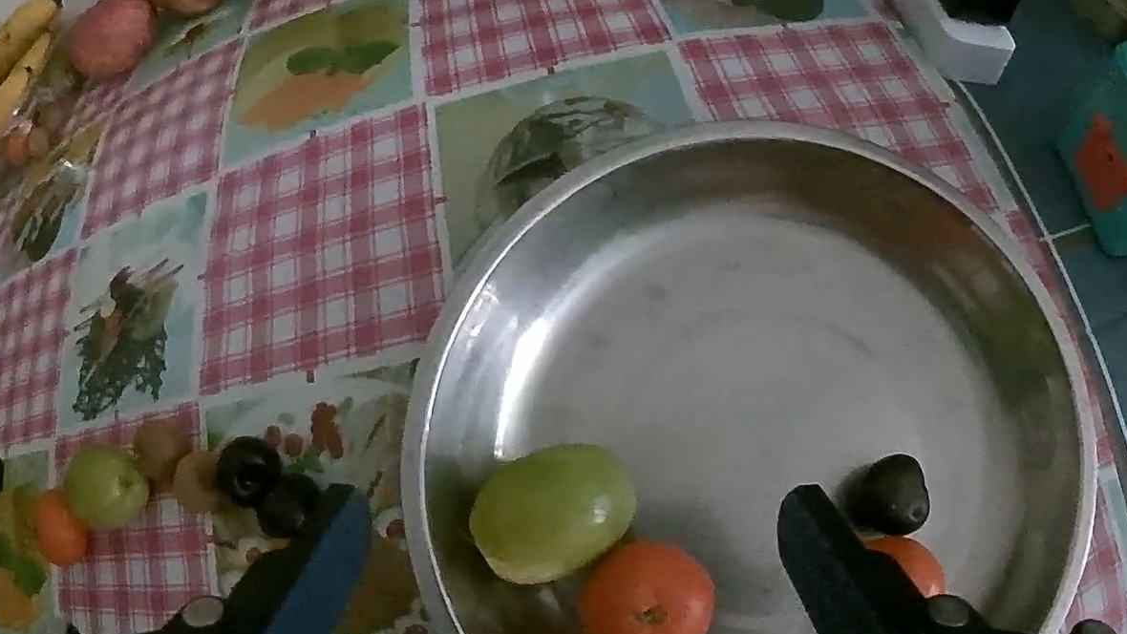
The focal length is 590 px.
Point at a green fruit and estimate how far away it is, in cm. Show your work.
Pixel: (554, 507)
Opposite edges: (479, 547), (627, 473)
Size in pixels = √((627 − 479)² + (547 − 473)²) = 165 px
Real size ≈ 4.8 cm
Distance = focal length × real size ÷ size in pixels = 590 × 4.8 ÷ 165 = 17.2 cm
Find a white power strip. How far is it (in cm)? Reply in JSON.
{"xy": [963, 51], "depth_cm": 21.8}
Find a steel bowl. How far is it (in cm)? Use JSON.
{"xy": [766, 309], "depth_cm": 20.4}
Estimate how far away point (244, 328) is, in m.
0.227
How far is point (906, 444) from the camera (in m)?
0.180
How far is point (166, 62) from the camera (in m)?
0.316
